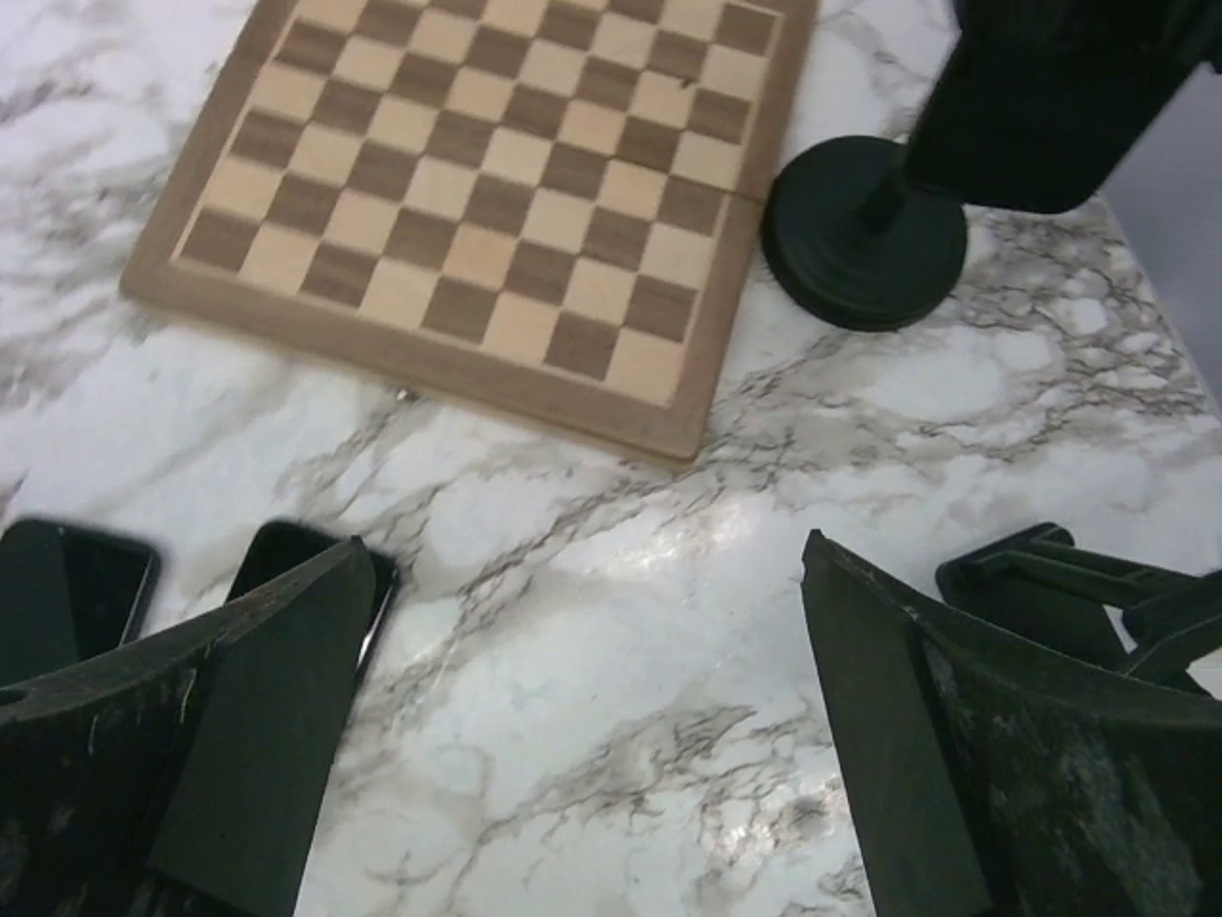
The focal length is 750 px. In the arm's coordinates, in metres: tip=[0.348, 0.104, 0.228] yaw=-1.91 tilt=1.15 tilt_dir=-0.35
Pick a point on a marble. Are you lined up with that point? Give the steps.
Marble: pixel (587, 734)
Where the gripper would land if lowered vertically: (589, 630)
Gap right in the picture ~ -0.001 m
Gap up in the picture ~ -0.047 m
Picture right, in the arm's axes = (cos(yaw), sin(yaw)) = (cos(-1.91), sin(-1.91)) = (-0.333, -0.943)
Picture up, in the arm's axes = (-sin(yaw), cos(yaw)) = (0.943, -0.333)
Move = gap right * picture right + gap up * picture up = -0.001 * (-0.333, -0.943) + (-0.047) * (0.943, -0.333) = (-0.044, 0.017) m
Target = tip + move = (0.348, 0.104) + (-0.044, 0.017) = (0.304, 0.121) m
Distance to move = sqrt((-0.044)**2 + 0.017**2) = 0.047 m
Lined up (within 0.02 m)? 0.047 >= 0.02, so no
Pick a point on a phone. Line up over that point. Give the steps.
Phone: pixel (79, 583)
Where the gripper would land if lowered vertically: (589, 630)
Gap right in the picture ~ -0.232 m
Gap up in the picture ~ 0.019 m
Picture right, in the arm's axes = (cos(yaw), sin(yaw)) = (cos(-1.91), sin(-1.91)) = (-0.333, -0.943)
Picture up, in the arm's axes = (-sin(yaw), cos(yaw)) = (0.943, -0.333)
Move = gap right * picture right + gap up * picture up = -0.232 * (-0.333, -0.943) + 0.019 * (0.943, -0.333) = (0.095, 0.212) m
Target = tip + move = (0.348, 0.104) + (0.095, 0.212) = (0.443, 0.316) m
Distance to move = sqrt(0.095**2 + 0.212**2) = 0.232 m
Lined up to begin with (within 0.02 m)? 0.232 >= 0.02, so no
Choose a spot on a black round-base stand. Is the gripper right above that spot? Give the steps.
Black round-base stand: pixel (863, 249)
Where the gripper would land if lowered vertically: (589, 630)
Gap right in the picture ~ 0.143 m
Gap up in the picture ~ 0.193 m
Picture right, in the arm's axes = (cos(yaw), sin(yaw)) = (cos(-1.91), sin(-1.91)) = (-0.333, -0.943)
Picture up, in the arm's axes = (-sin(yaw), cos(yaw)) = (0.943, -0.333)
Move = gap right * picture right + gap up * picture up = 0.143 * (-0.333, -0.943) + 0.193 * (0.943, -0.333) = (0.134, -0.199) m
Target = tip + move = (0.348, 0.104) + (0.134, -0.199) = (0.482, -0.095) m
Distance to move = sqrt(0.134**2 + (-0.199)**2) = 0.240 m
Lined up (within 0.02 m)? 0.240 >= 0.02, so no
